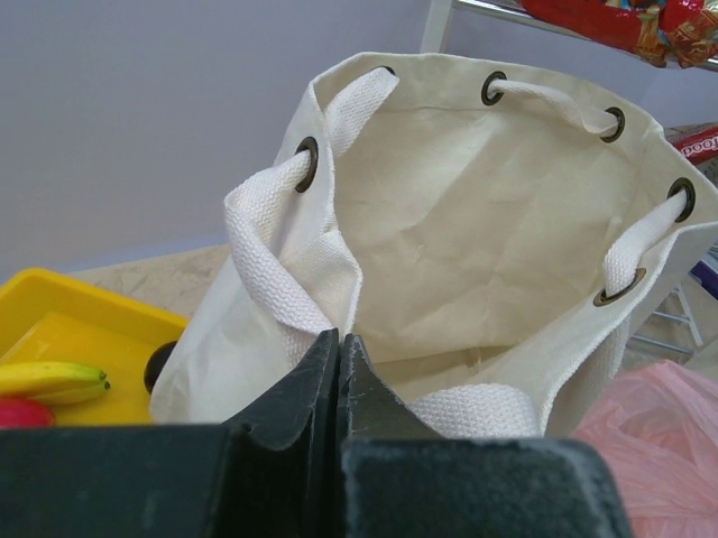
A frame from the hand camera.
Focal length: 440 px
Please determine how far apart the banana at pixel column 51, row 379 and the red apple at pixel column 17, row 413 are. 34 mm
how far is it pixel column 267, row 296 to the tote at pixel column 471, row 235 307 mm
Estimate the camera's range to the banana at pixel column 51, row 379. 382 mm
